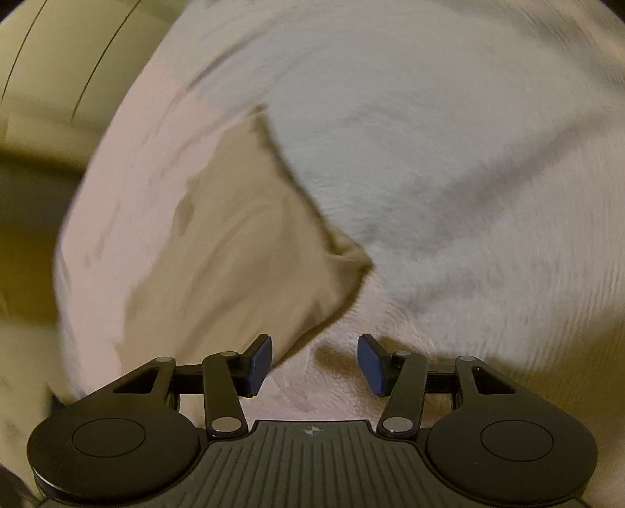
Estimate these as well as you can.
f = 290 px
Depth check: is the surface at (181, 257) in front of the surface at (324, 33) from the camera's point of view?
Nope.
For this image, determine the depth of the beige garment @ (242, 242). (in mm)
223 millimeters.
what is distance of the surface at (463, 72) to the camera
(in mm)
136 millimeters.
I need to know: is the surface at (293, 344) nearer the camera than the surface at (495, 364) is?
Nope.
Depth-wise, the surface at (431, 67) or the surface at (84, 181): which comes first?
The surface at (431, 67).
